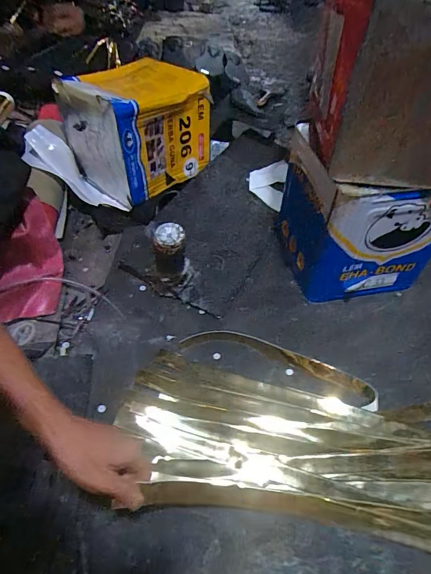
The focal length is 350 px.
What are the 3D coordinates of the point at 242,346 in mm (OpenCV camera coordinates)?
(48, 107, 629)

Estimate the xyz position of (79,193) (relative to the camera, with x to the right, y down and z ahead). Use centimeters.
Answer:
(-31.0, -21.3, 79.8)

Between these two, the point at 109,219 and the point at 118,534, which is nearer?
the point at 118,534

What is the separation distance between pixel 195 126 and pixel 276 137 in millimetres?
341

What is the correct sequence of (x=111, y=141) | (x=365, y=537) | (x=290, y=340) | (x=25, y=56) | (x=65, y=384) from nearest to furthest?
(x=365, y=537), (x=65, y=384), (x=290, y=340), (x=111, y=141), (x=25, y=56)

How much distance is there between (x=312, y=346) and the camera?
2.067ft

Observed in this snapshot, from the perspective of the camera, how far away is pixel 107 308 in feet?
2.225

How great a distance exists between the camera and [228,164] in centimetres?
92.6

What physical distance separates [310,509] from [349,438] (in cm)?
11.4

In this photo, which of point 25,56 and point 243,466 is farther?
point 25,56

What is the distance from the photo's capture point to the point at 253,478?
509 mm

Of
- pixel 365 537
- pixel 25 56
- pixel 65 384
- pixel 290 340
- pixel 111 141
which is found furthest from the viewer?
pixel 25 56

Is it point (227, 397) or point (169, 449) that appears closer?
point (169, 449)

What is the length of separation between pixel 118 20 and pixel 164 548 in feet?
6.550

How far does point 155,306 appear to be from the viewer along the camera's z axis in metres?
0.679

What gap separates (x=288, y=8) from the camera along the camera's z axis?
5.591 ft

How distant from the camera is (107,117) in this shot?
69.3 cm

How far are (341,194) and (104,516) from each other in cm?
56.5

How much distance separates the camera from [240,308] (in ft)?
2.248

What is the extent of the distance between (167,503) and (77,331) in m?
0.327

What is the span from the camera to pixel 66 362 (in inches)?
23.27

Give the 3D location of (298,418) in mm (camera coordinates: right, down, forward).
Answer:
(130, 207, 552)

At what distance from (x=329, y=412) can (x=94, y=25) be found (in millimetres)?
1973
